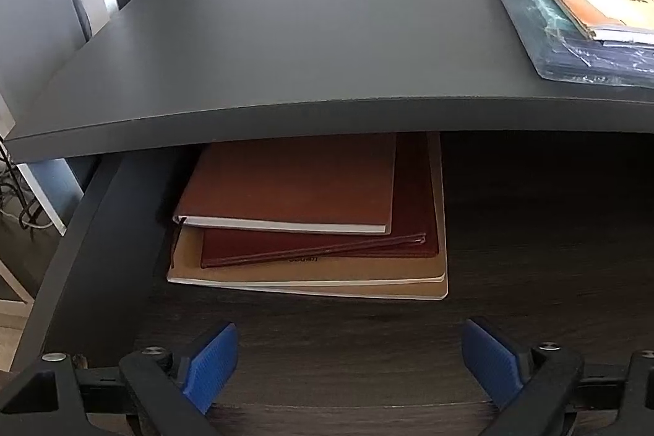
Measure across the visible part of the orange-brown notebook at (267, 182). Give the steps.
Physical size: about 14.2 cm
Edge pixels: (188, 181), (392, 184)
Apparent size = sqrt((392 - 188)^2 + (184 - 181)^2) = 204 px
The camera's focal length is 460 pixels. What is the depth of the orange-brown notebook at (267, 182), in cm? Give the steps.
Depth = focal length * physical size / apparent size = 460 * 14.2 / 204 = 32.0 cm
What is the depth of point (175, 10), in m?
0.30
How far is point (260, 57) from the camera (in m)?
0.23
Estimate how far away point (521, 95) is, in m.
0.19
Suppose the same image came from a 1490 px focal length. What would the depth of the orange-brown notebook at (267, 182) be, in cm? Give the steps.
Depth = focal length * physical size / apparent size = 1490 * 14.2 / 204 = 103.7 cm
